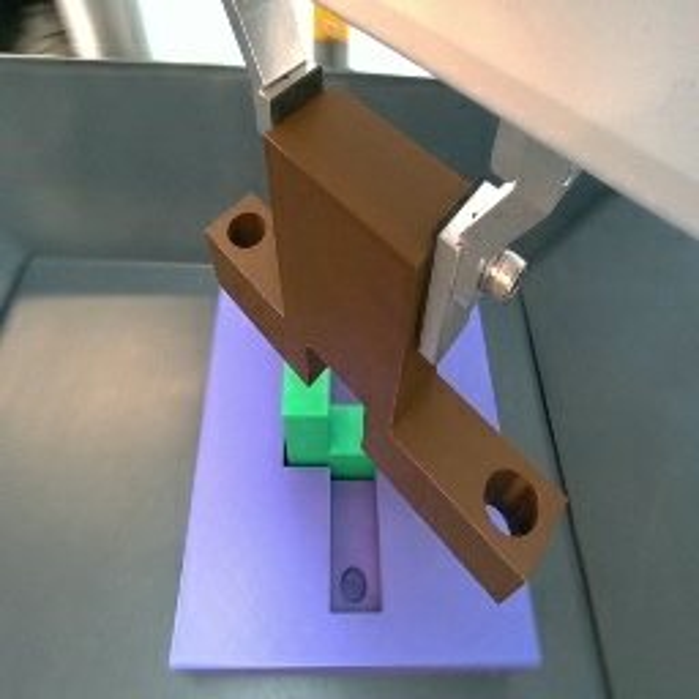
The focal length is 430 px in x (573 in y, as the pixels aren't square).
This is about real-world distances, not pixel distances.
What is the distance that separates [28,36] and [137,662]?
0.539 meters

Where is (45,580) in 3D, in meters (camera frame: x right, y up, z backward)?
(-0.225, -0.132, -0.320)

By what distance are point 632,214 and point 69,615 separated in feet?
1.718

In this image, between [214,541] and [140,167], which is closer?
[214,541]

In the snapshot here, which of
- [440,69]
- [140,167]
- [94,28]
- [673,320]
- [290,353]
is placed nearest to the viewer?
[440,69]

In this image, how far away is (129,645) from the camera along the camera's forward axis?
304mm

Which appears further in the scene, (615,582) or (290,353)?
(615,582)

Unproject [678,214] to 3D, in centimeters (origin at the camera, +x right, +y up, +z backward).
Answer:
(4.9, 1.5, -6.2)

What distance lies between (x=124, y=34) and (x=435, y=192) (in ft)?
1.498

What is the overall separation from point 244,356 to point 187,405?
0.261ft

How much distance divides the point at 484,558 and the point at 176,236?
388mm

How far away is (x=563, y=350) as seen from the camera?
39.5cm

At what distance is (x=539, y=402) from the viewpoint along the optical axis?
0.404m

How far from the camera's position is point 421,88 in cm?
36.5

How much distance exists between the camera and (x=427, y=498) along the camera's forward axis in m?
0.168

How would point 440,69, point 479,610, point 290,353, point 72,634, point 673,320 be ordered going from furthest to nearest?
point 673,320 → point 72,634 → point 479,610 → point 290,353 → point 440,69

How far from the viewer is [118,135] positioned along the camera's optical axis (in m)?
0.380

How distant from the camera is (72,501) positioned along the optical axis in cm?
34.6

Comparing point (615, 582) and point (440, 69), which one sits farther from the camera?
point (615, 582)

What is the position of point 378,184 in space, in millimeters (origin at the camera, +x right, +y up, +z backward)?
(10, 34, -118)

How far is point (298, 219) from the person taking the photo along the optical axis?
13.7 cm

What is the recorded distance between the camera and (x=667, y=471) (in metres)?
0.308

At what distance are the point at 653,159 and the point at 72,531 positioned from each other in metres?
0.400
